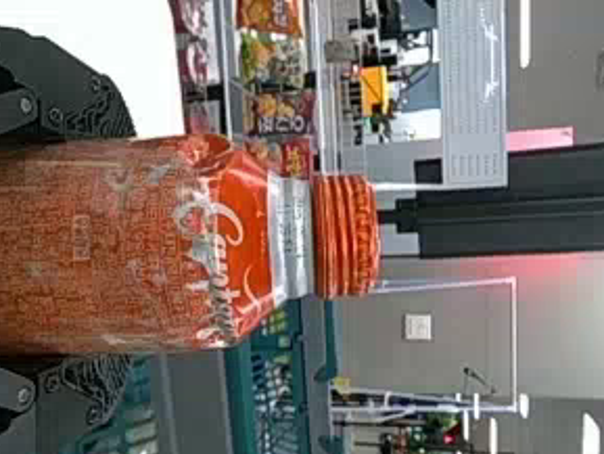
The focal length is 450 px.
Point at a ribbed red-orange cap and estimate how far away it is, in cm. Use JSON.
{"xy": [345, 237], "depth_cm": 13.0}
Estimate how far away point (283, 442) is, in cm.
59.0
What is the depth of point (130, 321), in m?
0.12
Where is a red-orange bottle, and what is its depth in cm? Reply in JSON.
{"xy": [141, 245], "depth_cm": 11.5}
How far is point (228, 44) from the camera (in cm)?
139.1
